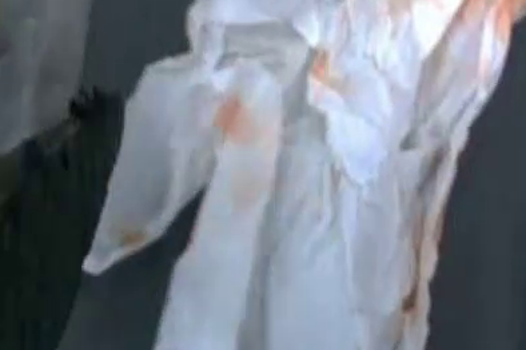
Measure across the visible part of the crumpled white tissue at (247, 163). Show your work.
Real size ≈ 6.3 cm
Opposite edges: (127, 115), (438, 240)
Size in the image = √((438 − 127)² + (240 − 115)²) = 335 px
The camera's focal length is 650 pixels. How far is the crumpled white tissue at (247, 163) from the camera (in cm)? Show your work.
Distance = focal length × real size / size in the image = 650 × 6.3 / 335 = 12.2 cm
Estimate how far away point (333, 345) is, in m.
0.113
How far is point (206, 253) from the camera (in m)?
0.116
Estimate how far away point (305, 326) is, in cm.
11.3
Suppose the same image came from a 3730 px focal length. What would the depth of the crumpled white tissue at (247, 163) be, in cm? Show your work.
Distance = focal length × real size / size in the image = 3730 × 6.3 / 335 = 70.1 cm
